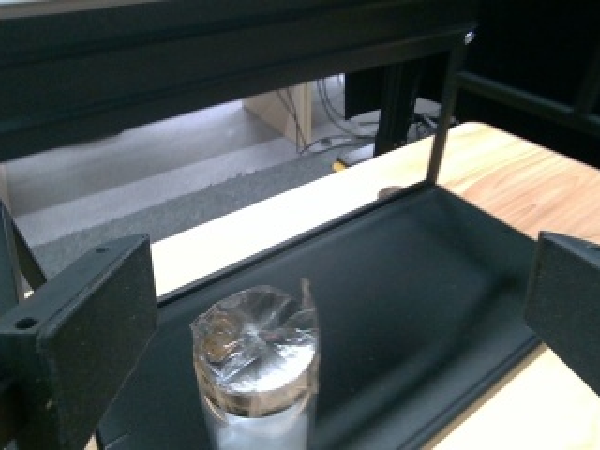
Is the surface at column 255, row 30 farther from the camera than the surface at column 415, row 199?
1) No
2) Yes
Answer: 1) No
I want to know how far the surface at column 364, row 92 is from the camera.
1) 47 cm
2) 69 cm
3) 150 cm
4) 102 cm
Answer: 3) 150 cm
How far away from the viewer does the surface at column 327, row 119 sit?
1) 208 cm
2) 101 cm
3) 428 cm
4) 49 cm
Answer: 1) 208 cm
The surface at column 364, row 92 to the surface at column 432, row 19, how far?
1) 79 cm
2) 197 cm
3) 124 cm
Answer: 3) 124 cm
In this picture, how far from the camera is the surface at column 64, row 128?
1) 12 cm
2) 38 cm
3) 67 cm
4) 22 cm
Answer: 4) 22 cm
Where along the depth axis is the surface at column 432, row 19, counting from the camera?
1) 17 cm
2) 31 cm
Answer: 2) 31 cm
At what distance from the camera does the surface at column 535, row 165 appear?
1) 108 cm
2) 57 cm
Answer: 2) 57 cm
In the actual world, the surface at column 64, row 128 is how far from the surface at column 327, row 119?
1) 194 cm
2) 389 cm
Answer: 1) 194 cm
